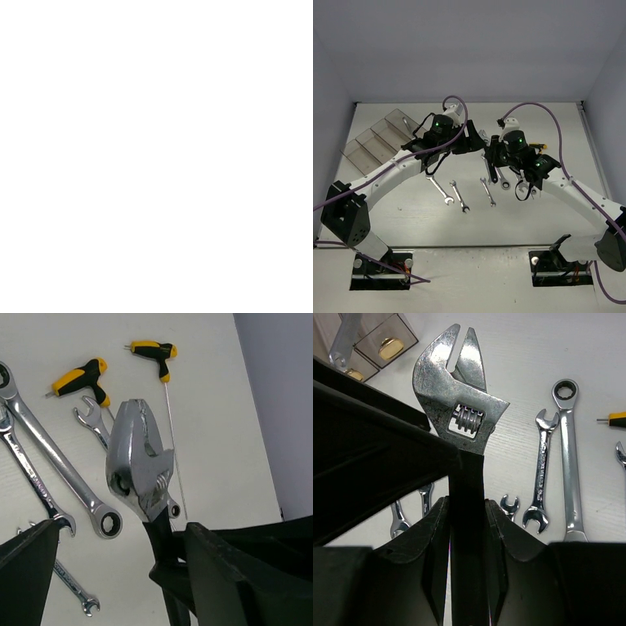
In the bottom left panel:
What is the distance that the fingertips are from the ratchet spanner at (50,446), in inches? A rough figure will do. 9in.
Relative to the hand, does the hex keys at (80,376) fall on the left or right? Left.
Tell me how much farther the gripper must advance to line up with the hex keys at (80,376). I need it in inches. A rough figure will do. 10in.
